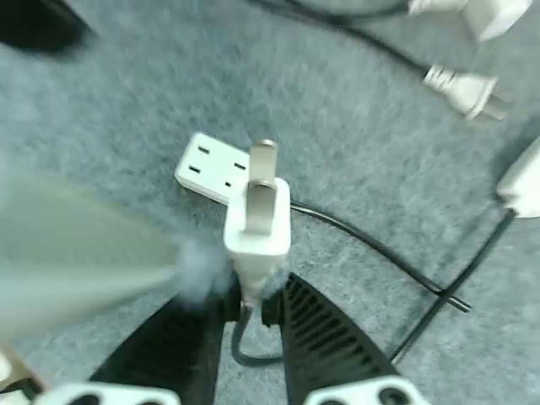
Operator: What's the distance from my viewpoint to the spot at (299, 214) (inches)?
Robot: 8.9 inches
Operator: What's the distance from my viewpoint to the loose plug at (460, 89) (inches)?
Robot: 9.1 inches
Operator: What's the distance from my viewpoint to the spot at (469, 76) (inches)?
Robot: 9.1 inches
Operator: What's the distance from my viewpoint to the spot at (422, 172) (inches)?
Robot: 9.1 inches
Operator: What's the distance from my viewpoint to the spot at (339, 94) (inches)?
Robot: 9.3 inches
